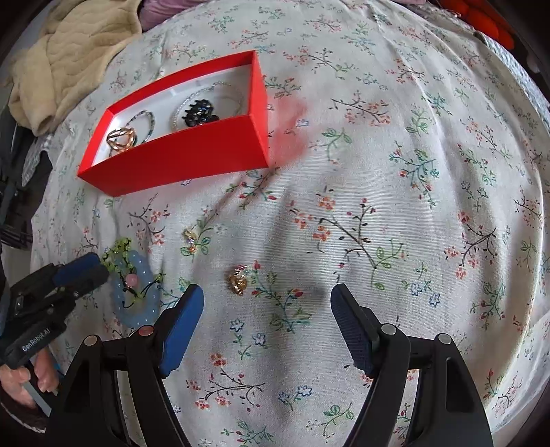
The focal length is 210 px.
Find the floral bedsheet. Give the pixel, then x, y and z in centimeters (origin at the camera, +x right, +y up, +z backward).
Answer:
(378, 154), at (8.2, 5.8, -13.6)

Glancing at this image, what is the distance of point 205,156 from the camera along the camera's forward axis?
0.14m

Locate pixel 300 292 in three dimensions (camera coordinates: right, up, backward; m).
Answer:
(0.020, -0.038, -0.128)

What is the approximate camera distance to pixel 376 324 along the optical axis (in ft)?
0.24

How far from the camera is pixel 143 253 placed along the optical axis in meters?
0.16

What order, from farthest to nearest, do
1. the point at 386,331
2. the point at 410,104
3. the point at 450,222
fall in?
the point at 410,104, the point at 450,222, the point at 386,331

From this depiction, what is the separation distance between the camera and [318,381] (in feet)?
0.35

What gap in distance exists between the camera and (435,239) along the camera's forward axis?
0.377 ft

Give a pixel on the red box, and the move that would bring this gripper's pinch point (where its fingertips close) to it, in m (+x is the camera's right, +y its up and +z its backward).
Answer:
[179,154], offset (-0.065, 0.092, -0.004)

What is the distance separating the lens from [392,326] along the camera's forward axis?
2.76 inches

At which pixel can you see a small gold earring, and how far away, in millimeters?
(238, 279), 140 millimeters

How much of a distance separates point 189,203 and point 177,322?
0.10m

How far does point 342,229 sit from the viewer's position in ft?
0.43

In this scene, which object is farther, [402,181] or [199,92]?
[199,92]

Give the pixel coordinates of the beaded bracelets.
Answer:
(134, 288)

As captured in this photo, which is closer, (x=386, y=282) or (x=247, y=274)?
(x=386, y=282)

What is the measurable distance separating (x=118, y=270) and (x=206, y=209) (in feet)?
0.36

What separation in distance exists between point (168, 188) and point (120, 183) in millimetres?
53

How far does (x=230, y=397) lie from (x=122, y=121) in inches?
10.90

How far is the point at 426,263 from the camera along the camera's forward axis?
0.370ft

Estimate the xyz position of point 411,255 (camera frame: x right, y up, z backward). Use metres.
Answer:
(0.094, -0.015, -0.117)
